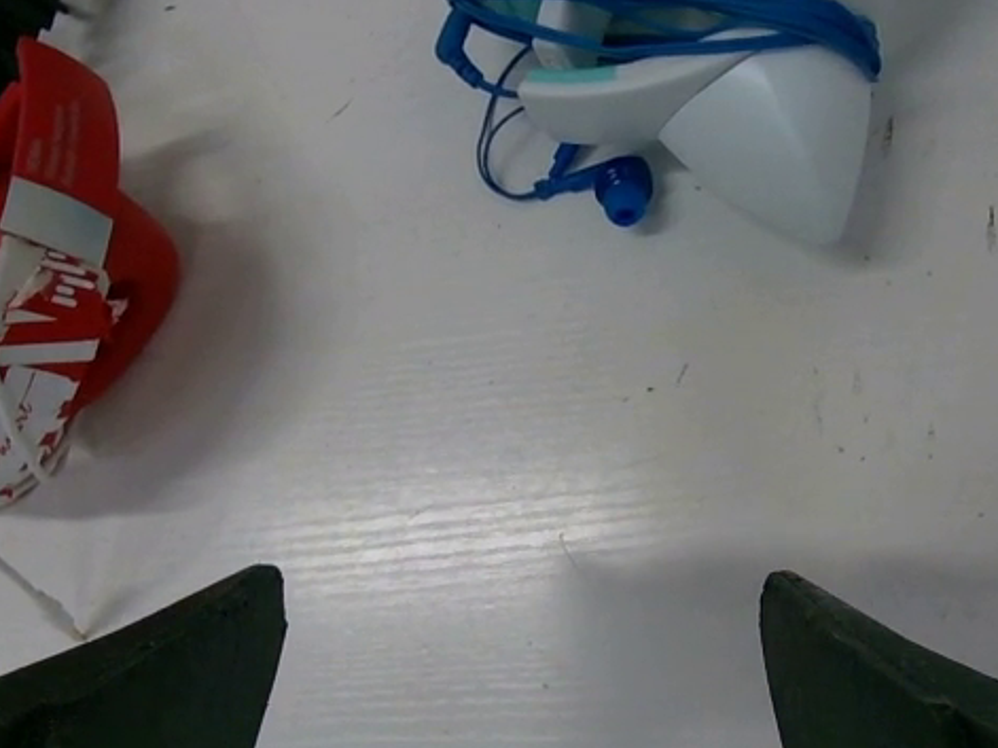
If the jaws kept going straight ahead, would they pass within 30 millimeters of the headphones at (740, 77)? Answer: No.
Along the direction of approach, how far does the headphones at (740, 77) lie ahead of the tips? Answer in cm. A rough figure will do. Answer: Approx. 11 centimeters.
